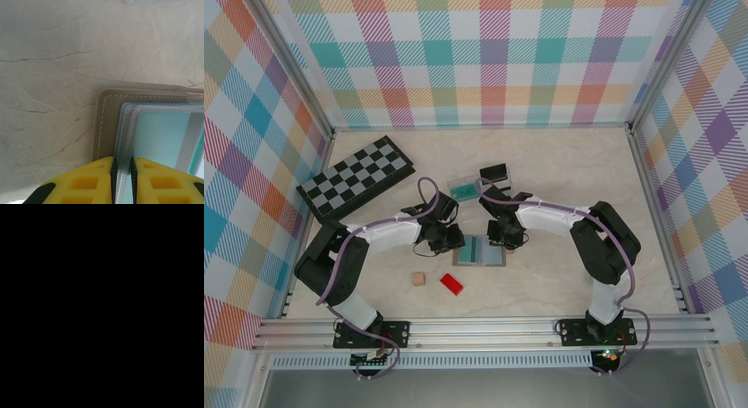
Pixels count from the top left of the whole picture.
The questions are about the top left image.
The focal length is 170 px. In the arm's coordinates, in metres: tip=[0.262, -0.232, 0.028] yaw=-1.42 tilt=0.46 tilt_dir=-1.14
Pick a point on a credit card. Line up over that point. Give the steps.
Credit card: pixel (159, 141)
Where the gripper would land: (122, 163)
Error right in the picture ≈ 0.026 m
Error up in the picture ≈ 0.007 m
Picture right, in the arm's axes = (cos(yaw), sin(yaw)) = (cos(-1.42), sin(-1.42)) = (0.150, -0.989)
Picture up, in the arm's axes = (-sin(yaw), cos(yaw)) = (0.989, 0.150)
Move = error right * picture right + error up * picture up = 0.026 * (0.150, -0.989) + 0.007 * (0.989, 0.150) = (0.011, -0.025) m
Target = tip + move = (0.262, -0.232) + (0.011, -0.025) = (0.273, -0.257) m
Length of the move = sqrt(0.011^2 + (-0.025)^2) = 0.027 m
Lined up to begin with (within 0.02 m)? 0.027 >= 0.02, so no
